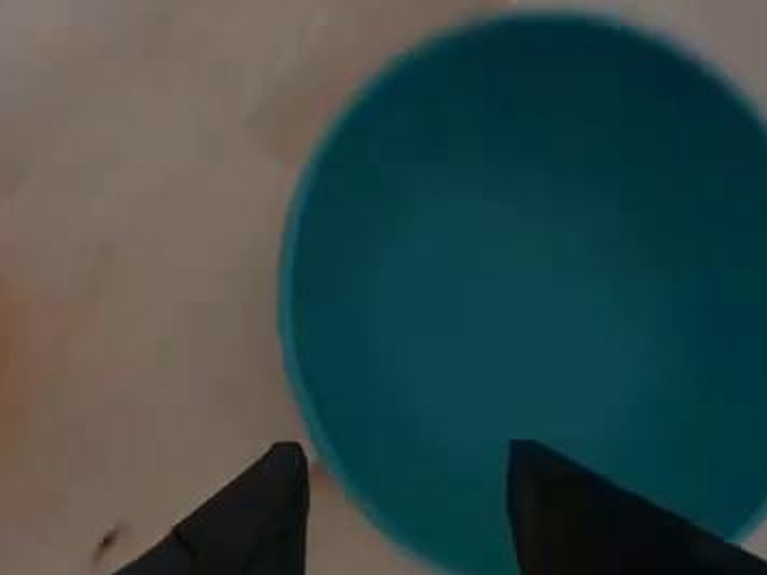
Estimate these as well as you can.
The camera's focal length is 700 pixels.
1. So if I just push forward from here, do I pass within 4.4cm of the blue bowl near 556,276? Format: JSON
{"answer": false}
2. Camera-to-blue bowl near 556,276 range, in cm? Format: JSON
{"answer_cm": 23.2}
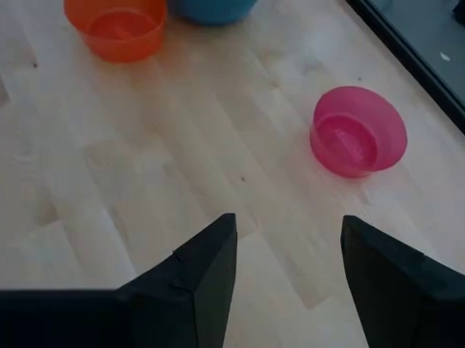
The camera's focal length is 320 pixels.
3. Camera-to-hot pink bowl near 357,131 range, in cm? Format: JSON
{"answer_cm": 42.4}
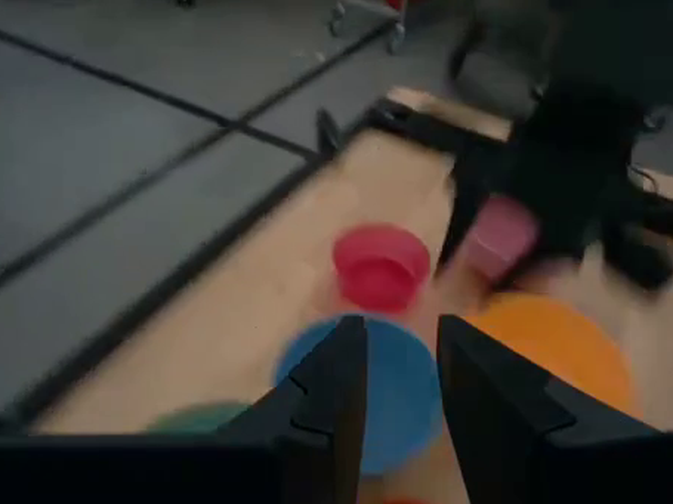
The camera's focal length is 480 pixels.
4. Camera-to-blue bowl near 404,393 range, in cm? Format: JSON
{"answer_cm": 46.9}
